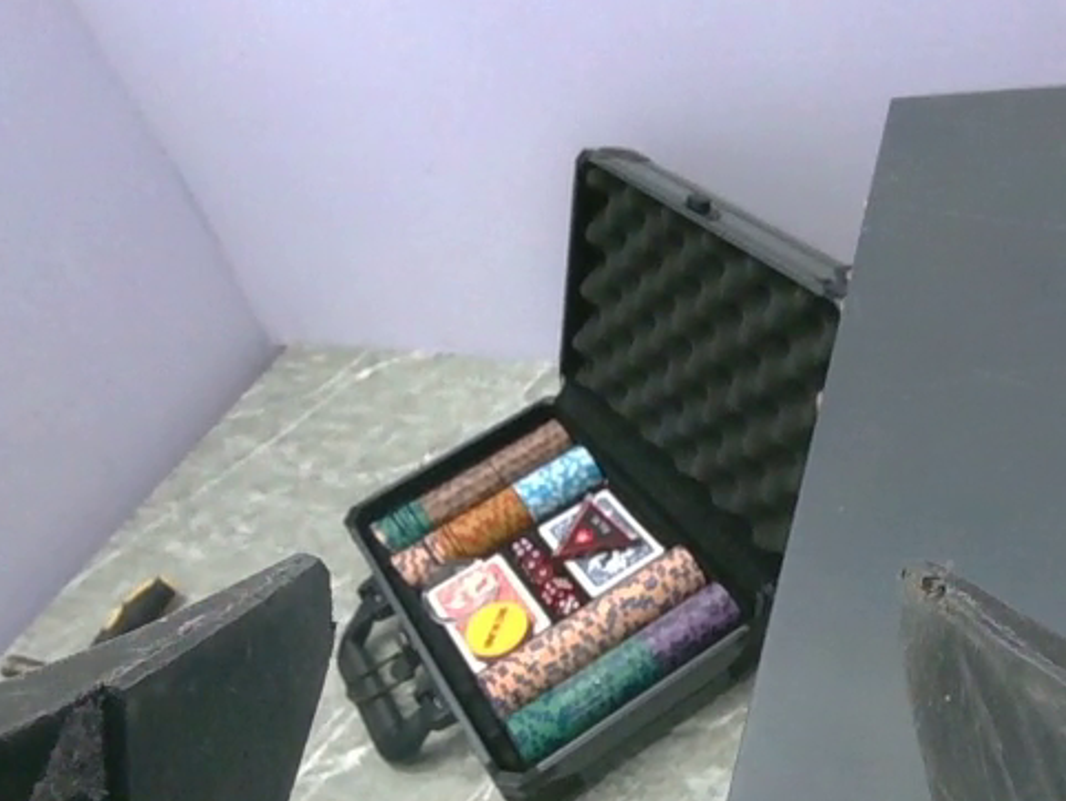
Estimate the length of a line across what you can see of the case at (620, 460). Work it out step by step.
Actual size ≈ 38.4 cm
Endpoints: (470, 737), (752, 217)
Size in the image = √((752 - 470)² + (737 - 217)²) = 592 px
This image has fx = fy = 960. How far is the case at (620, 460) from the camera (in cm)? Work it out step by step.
Depth = focal length · actual size / size in the image = 960 · 38.4 / 592 = 62.3 cm
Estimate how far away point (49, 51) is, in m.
0.856
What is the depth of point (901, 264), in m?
0.441
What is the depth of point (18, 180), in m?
0.843
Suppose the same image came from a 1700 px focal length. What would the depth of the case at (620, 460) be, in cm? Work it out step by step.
Depth = focal length · actual size / size in the image = 1700 · 38.4 / 592 = 110.3 cm
